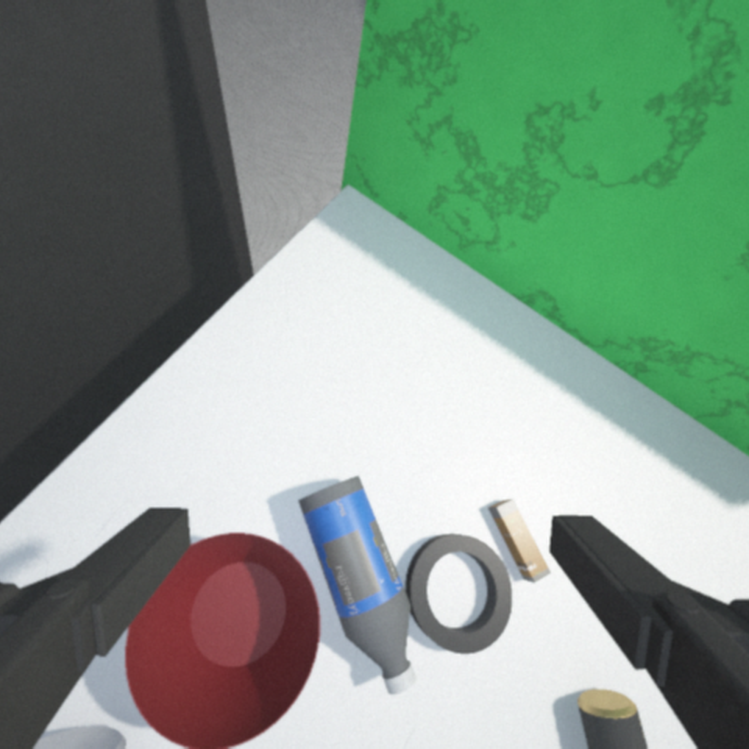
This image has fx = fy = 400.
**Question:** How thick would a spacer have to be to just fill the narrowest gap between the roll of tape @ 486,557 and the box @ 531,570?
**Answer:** ~2.2 cm

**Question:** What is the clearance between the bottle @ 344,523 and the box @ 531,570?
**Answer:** ~13.6 cm

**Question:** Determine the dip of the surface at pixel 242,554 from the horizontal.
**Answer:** ~64°

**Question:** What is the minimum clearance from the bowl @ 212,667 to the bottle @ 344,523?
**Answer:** ~2.3 cm

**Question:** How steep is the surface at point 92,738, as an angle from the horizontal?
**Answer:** ~90°

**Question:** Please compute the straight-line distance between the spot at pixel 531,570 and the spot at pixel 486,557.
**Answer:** ~5.3 cm

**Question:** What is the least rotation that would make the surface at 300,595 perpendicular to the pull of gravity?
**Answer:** ~67°

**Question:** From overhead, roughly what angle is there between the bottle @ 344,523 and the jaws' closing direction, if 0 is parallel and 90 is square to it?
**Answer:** ~66°

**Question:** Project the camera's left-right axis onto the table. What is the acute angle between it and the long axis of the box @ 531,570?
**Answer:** ~66°

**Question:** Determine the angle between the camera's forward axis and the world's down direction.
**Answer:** ~22°

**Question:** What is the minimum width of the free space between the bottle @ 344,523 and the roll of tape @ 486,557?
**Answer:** ~0.7 cm

